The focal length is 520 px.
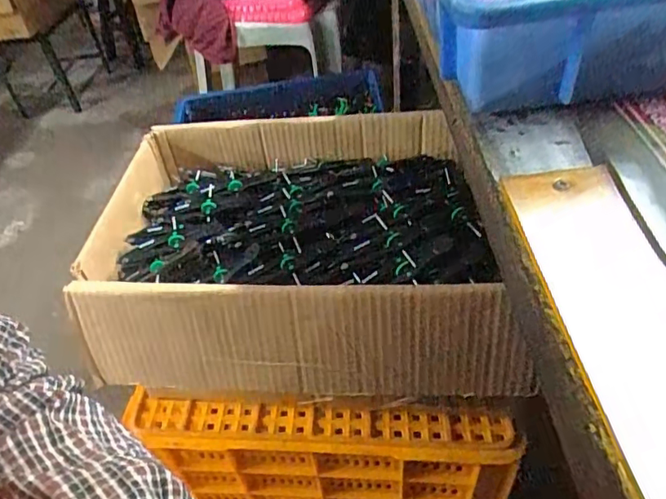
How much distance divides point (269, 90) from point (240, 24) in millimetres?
389

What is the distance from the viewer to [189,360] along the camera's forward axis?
516mm

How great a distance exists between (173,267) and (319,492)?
15.93 inches

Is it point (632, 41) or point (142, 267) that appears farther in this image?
point (142, 267)

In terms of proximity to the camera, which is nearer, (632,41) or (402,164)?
(632,41)

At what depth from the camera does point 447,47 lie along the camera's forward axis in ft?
1.186

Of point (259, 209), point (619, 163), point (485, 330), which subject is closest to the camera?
point (619, 163)

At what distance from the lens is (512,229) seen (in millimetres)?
286

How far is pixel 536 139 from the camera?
33.8 centimetres

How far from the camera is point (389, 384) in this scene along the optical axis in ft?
1.637

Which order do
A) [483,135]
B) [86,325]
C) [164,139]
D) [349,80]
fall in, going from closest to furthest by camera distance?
[483,135]
[86,325]
[164,139]
[349,80]

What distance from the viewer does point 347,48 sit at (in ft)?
3.848

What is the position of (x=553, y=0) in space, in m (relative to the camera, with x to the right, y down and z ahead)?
(0.122, -0.138, 0.302)

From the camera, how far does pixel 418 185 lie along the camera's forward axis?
22.54 inches

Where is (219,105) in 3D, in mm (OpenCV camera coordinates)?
(-294, -375, 1340)

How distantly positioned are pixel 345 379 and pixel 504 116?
27.8cm

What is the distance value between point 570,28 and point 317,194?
323mm

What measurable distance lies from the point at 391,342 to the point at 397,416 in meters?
0.206

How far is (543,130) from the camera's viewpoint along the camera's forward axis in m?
0.345

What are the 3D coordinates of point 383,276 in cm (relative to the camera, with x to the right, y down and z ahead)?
(4.6, 2.5, 48.7)

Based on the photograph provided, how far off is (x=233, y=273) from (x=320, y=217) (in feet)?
0.362

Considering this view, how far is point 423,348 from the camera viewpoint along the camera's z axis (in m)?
0.474
